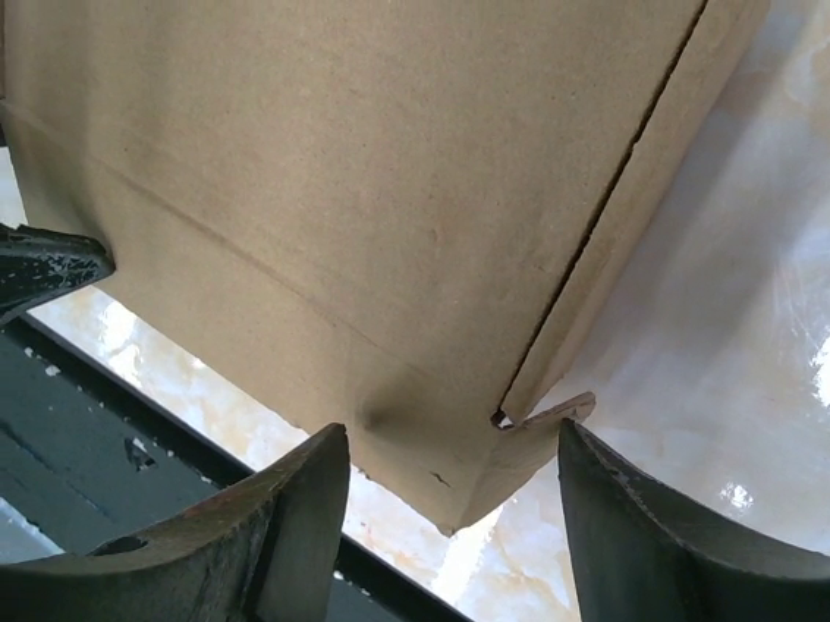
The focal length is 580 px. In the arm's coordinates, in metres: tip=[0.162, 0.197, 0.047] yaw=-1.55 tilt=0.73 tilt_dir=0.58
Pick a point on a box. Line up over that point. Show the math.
Box: at (379, 209)
Going straight down, the gripper lands at: (454, 434)
Error right in the image ≈ -0.010 m
Error up in the image ≈ 0.056 m
Image right, in the arm's axes = (cos(yaw), sin(yaw)) = (cos(-1.55), sin(-1.55)) = (0.021, -1.000)
Image up, in the arm's axes = (-sin(yaw), cos(yaw)) = (1.000, 0.021)
Move = error right × image right + error up × image up = -0.010 × (0.021, -1.000) + 0.056 × (1.000, 0.021) = (0.056, 0.011) m
New position = tip + move = (0.162, 0.197) + (0.056, 0.011) = (0.218, 0.208) m
Distance to move = √(0.056² + 0.011²) = 0.057 m
Lined up to begin with (within 0.02 m)? 0.057 ≥ 0.02, so no
